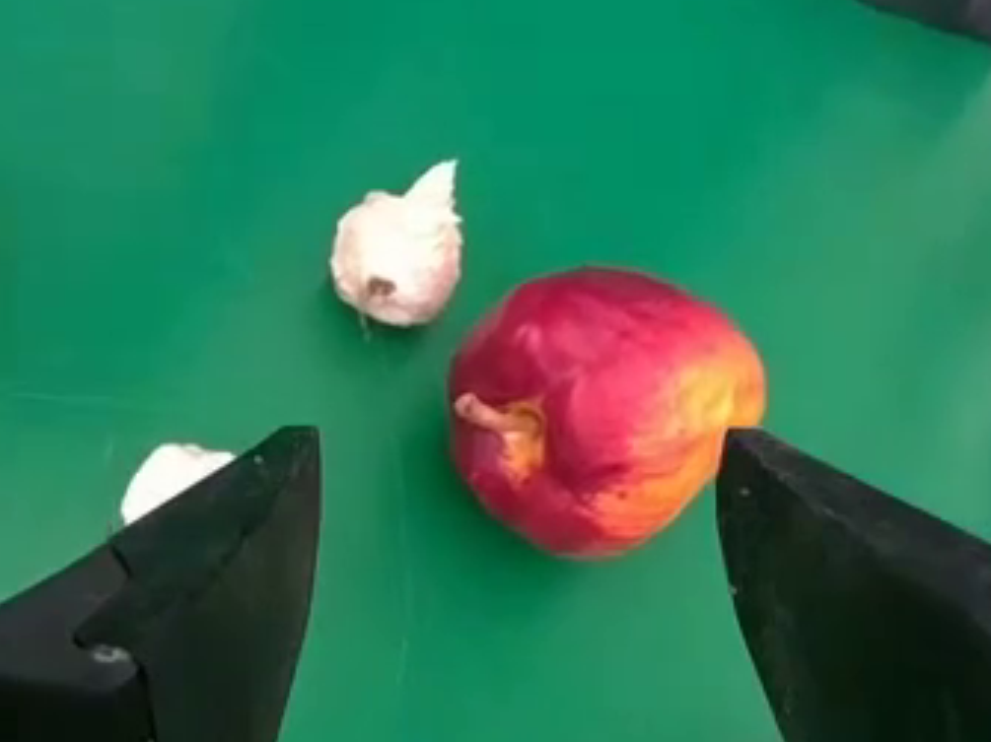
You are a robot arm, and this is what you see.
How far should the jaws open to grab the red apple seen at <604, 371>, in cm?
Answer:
7.7 centimeters
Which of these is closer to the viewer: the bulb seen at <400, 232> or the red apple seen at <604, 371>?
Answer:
The red apple
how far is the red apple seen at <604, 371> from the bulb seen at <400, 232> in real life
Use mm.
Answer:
81 millimeters
